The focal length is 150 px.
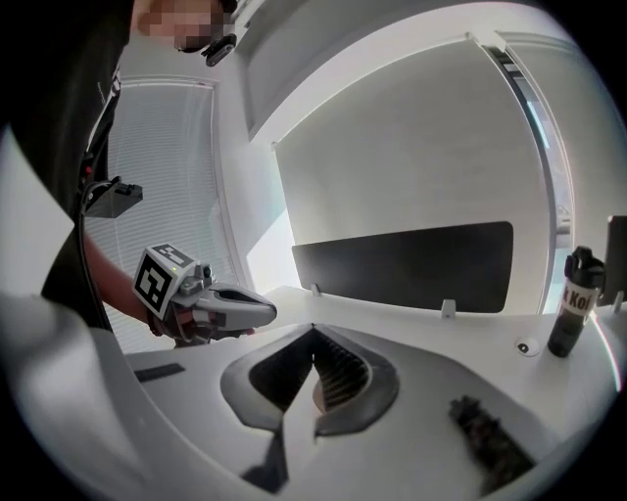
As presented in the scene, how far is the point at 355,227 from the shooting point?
2.251 ft

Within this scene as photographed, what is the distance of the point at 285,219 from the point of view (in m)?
1.025

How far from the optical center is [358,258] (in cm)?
49.7

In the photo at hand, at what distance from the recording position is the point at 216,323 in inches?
5.95

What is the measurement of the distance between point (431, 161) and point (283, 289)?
96.4 centimetres

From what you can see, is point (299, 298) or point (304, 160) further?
point (304, 160)

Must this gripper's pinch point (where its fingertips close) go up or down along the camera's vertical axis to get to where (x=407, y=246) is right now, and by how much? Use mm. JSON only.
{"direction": "up", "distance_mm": 62}

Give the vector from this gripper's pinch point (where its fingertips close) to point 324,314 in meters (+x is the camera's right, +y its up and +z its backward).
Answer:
(0.044, -0.192, -0.420)

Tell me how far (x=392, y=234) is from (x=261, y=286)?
2.578ft

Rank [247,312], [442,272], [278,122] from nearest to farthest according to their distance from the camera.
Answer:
1. [247,312]
2. [442,272]
3. [278,122]

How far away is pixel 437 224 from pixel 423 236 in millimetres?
213

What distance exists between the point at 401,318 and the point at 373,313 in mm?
93

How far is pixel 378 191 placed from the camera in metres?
0.573

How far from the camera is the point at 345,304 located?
0.560m

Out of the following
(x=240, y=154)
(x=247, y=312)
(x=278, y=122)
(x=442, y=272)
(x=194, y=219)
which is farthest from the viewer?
(x=240, y=154)

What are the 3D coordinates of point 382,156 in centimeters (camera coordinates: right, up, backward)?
(28.0, 38.7, -52.2)

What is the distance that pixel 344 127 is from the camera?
1.931ft

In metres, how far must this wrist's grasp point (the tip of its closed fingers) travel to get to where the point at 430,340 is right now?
0.378

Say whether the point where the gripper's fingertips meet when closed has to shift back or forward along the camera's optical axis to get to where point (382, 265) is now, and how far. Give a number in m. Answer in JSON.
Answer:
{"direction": "forward", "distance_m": 0.334}

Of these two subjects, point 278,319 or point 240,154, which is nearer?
point 278,319

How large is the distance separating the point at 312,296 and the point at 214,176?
88.1 cm

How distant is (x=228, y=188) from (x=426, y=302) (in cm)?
107.7

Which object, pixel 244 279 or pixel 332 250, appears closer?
pixel 332 250

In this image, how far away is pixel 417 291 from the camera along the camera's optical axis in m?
0.376

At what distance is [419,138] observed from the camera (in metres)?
0.409

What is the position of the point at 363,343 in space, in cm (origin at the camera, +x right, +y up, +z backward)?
(2.8, -5.4, -7.3)

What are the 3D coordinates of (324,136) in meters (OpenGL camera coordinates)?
(0.052, 0.595, -0.668)
